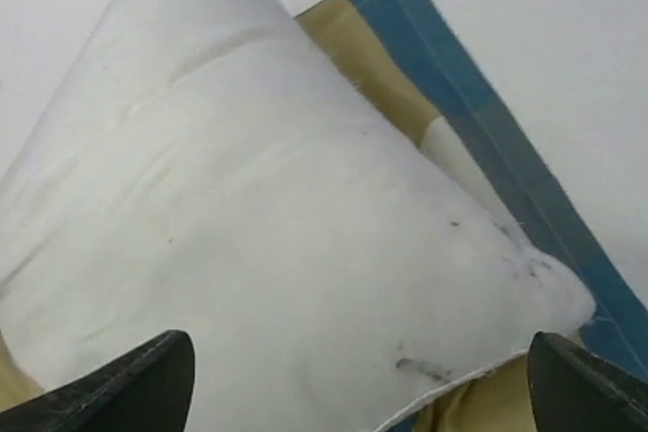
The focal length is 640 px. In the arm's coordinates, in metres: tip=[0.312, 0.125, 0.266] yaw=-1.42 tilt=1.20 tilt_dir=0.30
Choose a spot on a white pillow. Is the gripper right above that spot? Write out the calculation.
White pillow: pixel (207, 185)
Spot straight below the gripper: (495, 409)
Gap right in the picture ≈ -0.103 m
Gap up in the picture ≈ 0.093 m
Picture right, in the arm's axes = (cos(yaw), sin(yaw)) = (cos(-1.42), sin(-1.42)) = (0.150, -0.989)
Picture up, in the arm's axes = (-sin(yaw), cos(yaw)) = (0.989, 0.150)
Move = gap right × picture right + gap up × picture up = -0.103 × (0.150, -0.989) + 0.093 × (0.989, 0.150) = (0.077, 0.116) m
New position = tip + move = (0.312, 0.125) + (0.077, 0.116) = (0.389, 0.241) m
Distance to move = √(0.077² + 0.116²) = 0.139 m
Lined up (within 0.02 m)? 0.139 ≥ 0.02, so no
